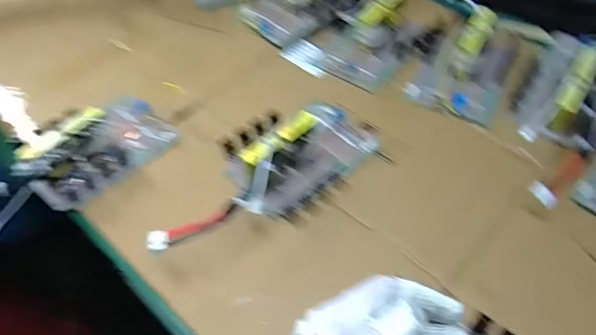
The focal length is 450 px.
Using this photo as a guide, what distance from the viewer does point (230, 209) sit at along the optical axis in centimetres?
44.7

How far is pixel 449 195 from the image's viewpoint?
0.498 meters

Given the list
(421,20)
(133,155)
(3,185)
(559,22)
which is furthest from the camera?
(559,22)

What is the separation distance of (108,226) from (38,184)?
0.296 feet

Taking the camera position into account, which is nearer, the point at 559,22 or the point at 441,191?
the point at 441,191

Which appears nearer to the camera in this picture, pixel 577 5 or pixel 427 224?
pixel 427 224

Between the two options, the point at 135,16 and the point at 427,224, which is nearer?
the point at 427,224

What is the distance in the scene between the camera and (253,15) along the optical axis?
0.719 meters

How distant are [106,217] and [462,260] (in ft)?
1.277

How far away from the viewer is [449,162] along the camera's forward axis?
0.518 metres

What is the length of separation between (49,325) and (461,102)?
102.5 cm

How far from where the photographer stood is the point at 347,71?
2.113 ft

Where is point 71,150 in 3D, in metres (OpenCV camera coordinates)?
(-0.251, -0.018, 0.508)

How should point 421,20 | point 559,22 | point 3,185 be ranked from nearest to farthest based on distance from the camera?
point 3,185 < point 421,20 < point 559,22

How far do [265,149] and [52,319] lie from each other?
34.10 inches

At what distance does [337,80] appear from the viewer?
0.644 metres

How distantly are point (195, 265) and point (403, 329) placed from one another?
0.274 meters

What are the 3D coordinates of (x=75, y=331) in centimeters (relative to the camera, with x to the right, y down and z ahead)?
(-52.6, 39.0, 105.7)

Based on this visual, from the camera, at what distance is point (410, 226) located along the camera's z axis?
48.8 centimetres

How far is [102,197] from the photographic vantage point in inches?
20.45

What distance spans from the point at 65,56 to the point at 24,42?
59 millimetres

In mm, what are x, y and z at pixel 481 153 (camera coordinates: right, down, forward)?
(212, -16, 512)

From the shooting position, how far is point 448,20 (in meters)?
0.679
